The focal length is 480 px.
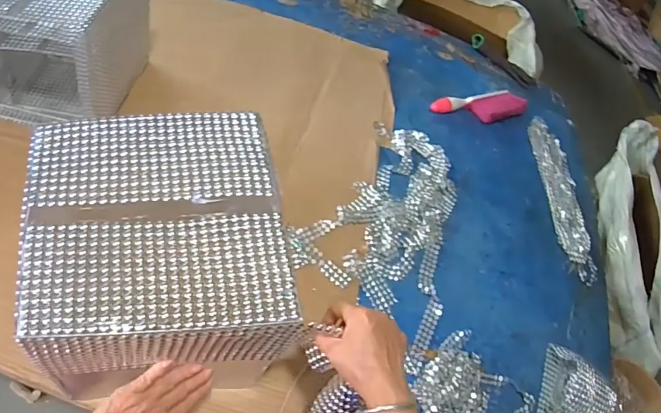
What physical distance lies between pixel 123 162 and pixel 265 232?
0.16m

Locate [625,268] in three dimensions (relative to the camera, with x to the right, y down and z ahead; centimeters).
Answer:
(75.3, 11.4, 102.4)

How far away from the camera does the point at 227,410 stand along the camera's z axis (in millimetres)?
583

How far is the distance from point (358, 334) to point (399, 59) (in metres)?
0.87

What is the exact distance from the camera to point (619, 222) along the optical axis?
1085mm

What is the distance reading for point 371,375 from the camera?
41.3 cm

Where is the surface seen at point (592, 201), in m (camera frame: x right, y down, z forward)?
(0.717, -0.039, 1.153)

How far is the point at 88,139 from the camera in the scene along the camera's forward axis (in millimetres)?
455

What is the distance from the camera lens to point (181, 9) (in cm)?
98.7

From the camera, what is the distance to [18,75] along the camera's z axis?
71.0 cm

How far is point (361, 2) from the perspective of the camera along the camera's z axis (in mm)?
1243

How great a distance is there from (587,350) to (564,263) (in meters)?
0.19

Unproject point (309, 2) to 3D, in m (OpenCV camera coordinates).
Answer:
(-0.024, -0.522, 1.156)

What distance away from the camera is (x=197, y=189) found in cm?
46.6

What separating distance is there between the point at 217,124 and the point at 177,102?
400 millimetres

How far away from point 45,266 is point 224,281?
0.17m

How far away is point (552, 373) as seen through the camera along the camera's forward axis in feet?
2.62
